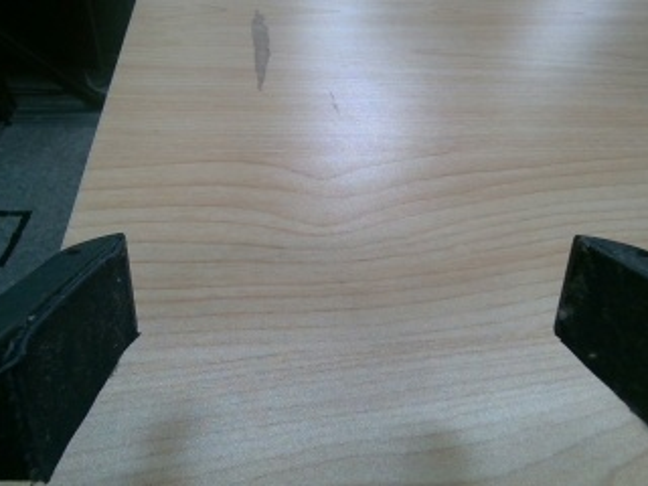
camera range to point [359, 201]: 19.7 cm.
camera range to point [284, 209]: 19.0 cm.
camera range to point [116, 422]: 12.9 cm.
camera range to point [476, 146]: 22.9 cm.
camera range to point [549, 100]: 26.2 cm.
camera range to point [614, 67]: 29.3 cm.
